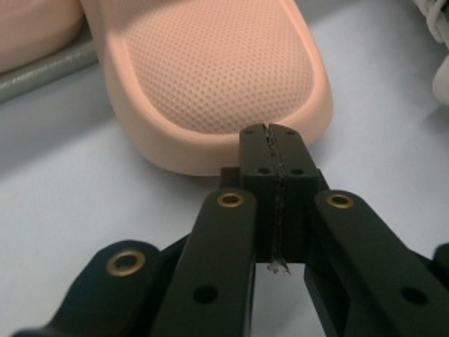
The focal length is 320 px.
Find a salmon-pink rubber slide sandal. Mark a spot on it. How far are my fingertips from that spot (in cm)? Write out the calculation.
Where the fingertips would meet: pixel (273, 165), depth ~ 11.2 cm
Salmon-pink rubber slide sandal: pixel (208, 56), depth ~ 12.4 cm
Forward = object depth - fingertip depth = 12.4 - 11.2 = 1.2 cm
Right of the fingertips ~ -2.4 cm
Down from the fingertips ~ -4.2 cm
Total distance = sqrt(forward**2 + right**2 + down**2) = sqrt(1.2**2 + (-2.4)**2 + (-4.2)**2) = 5.0 cm
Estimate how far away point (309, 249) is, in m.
0.082
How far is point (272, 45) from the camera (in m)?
0.122
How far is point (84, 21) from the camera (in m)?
0.171
